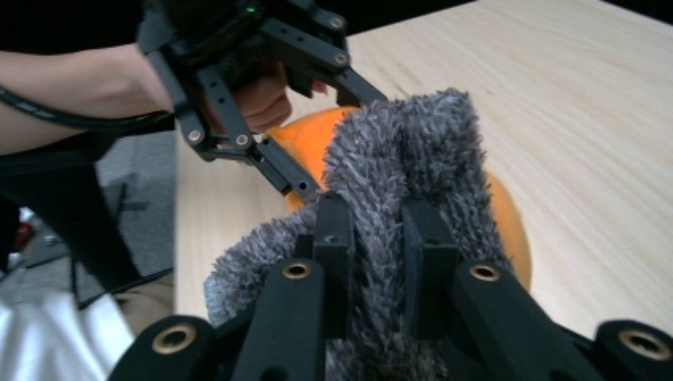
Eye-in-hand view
In this image, the depth of the surface at <264, 253> is roughly 0.09 m.
Of the surface at <396, 340> and the surface at <173, 150>, the one with the larger depth is the surface at <173, 150>.
Between the surface at <330, 202> and the surface at <534, 145>, the one lying at greater depth is the surface at <534, 145>.
Between the surface at <32, 142> and the surface at <396, 340>, the distance is 0.36 m.
Of the surface at <32, 142> and the surface at <400, 126>, the one sitting further away is the surface at <32, 142>.
